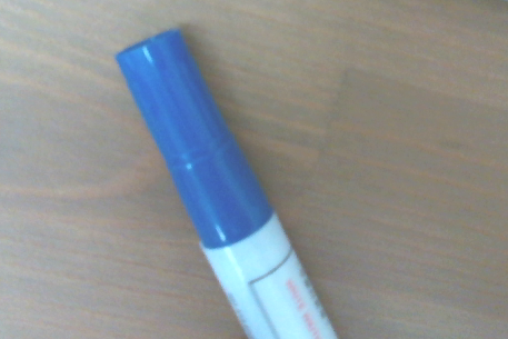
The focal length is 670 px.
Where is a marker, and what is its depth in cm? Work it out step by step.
Position in the image: (246, 246)
Edge pixels: (193, 222), (262, 188)
Apparent size = √((262 − 193)² + (222 − 188)²) = 77 px
Real size ≈ 1.4 cm
Depth = focal length × real size ÷ apparent size = 670 × 1.4 ÷ 77 = 12.2 cm
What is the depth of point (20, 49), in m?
0.128
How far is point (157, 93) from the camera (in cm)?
12.0
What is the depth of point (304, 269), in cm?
14.3
